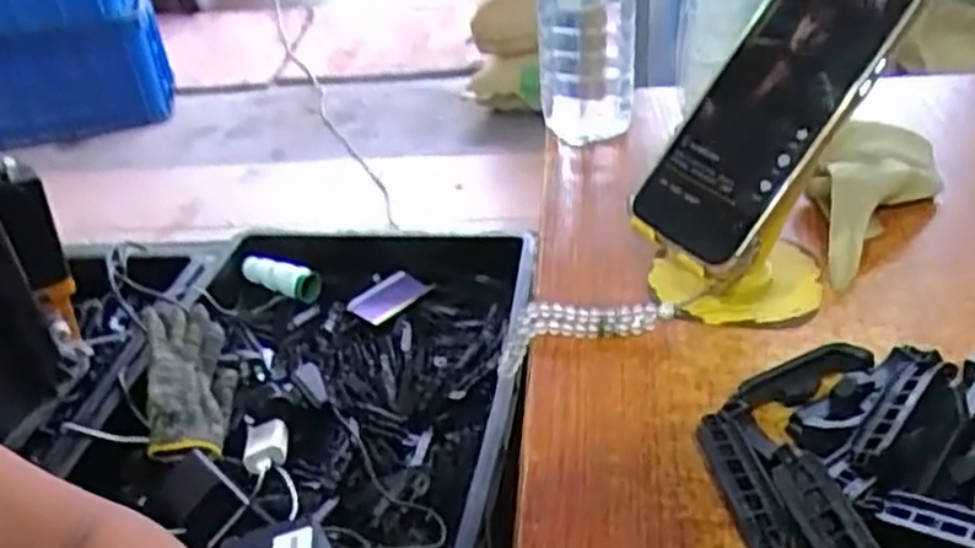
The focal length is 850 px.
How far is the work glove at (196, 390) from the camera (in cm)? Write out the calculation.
Opposite edges: (174, 305), (178, 457)
Actual size ≈ 16.4 cm
Size in pixels = √((178 - 174)² + (457 - 305)²) = 152 px
Depth = focal length · actual size / size in pixels = 850 · 16.4 / 152 = 91.7 cm
